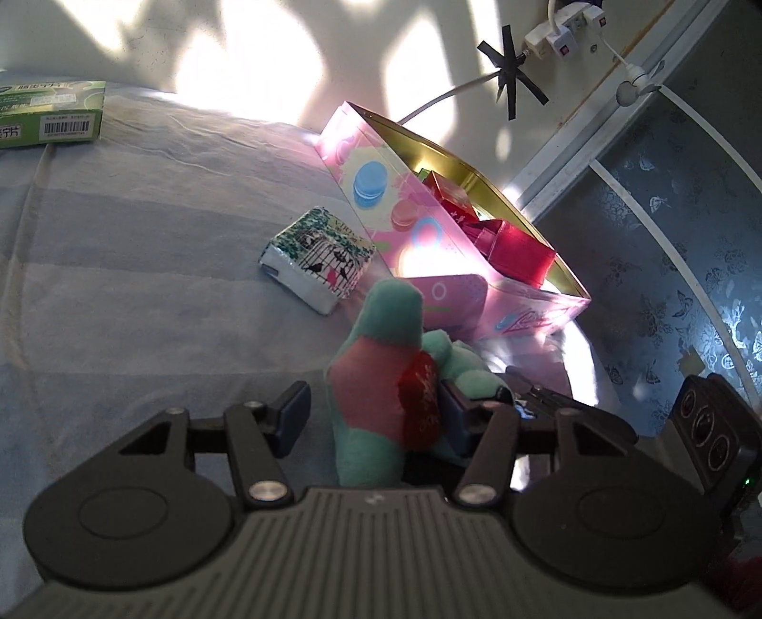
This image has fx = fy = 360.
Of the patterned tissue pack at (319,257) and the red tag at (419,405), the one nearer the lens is the red tag.
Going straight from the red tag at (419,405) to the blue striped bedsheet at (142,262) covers 153mm.
